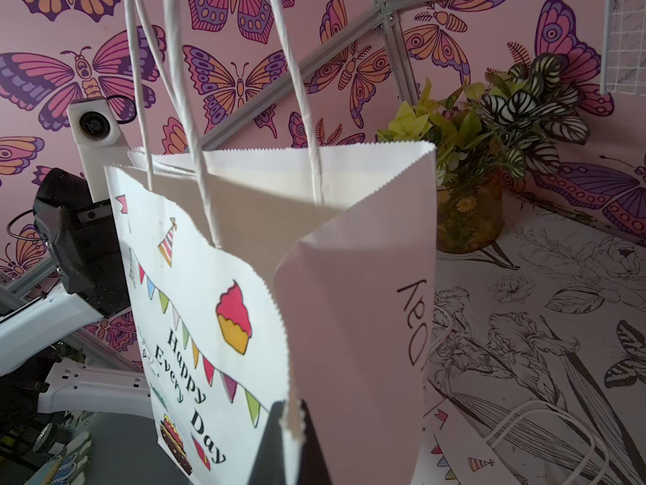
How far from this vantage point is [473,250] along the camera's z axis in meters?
0.639

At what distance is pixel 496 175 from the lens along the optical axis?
22.45 inches

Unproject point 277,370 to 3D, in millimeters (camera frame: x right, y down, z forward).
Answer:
(-14, 36, 90)

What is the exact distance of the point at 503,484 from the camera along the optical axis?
1.289 feet

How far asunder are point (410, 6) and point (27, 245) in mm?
951

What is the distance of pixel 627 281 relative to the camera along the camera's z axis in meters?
0.494

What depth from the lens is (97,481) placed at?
63.3 centimetres

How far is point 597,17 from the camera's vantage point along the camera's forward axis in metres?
0.436

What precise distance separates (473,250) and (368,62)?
1.537 feet

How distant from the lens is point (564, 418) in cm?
41.3

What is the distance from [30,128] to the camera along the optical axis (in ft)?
1.705

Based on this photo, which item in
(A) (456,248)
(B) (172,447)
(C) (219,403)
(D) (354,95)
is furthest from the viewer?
(D) (354,95)

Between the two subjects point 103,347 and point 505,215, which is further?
point 103,347

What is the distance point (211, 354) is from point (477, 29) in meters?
0.678

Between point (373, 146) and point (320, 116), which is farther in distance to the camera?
point (320, 116)

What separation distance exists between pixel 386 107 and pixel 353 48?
0.530ft

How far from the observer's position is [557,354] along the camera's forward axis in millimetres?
466

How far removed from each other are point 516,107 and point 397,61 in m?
0.393

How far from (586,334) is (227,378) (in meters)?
0.538

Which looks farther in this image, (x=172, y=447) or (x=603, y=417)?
(x=603, y=417)

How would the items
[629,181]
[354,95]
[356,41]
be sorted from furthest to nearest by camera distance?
[354,95] > [356,41] > [629,181]

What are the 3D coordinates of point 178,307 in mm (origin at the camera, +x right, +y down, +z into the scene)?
(-77, 32, 150)

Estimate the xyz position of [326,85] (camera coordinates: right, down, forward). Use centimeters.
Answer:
(0.3, -34.4, 72.2)
